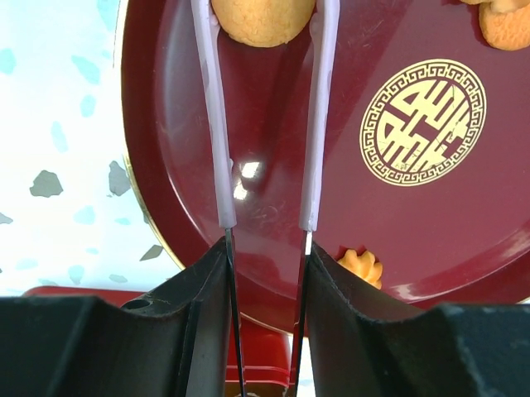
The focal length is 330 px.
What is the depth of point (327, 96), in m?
0.119
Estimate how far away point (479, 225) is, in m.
0.217
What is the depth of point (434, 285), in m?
0.242
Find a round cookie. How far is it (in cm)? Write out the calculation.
Position in the image: (254, 22)
Edges: (219, 23), (306, 23)
Size in the image = 306 - 219 = 87 px
Actual size ~ 3.6 cm
Distance from the camera = focal length * actual size / size in the image = 330 * 3.6 / 87 = 13.7 cm
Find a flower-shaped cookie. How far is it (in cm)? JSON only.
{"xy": [363, 266], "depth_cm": 21.5}
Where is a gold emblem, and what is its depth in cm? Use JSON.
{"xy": [422, 124], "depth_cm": 17.4}
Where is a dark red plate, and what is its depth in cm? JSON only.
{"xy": [426, 189], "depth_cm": 19.7}
